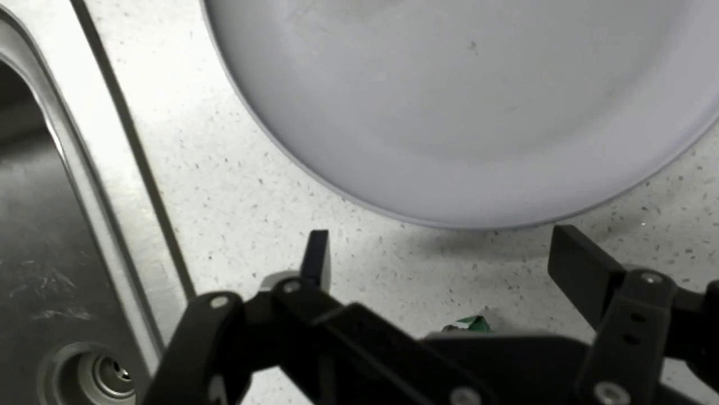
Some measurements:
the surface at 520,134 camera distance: 20.5cm.
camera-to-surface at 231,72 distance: 20.1cm.
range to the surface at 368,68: 20.6cm.
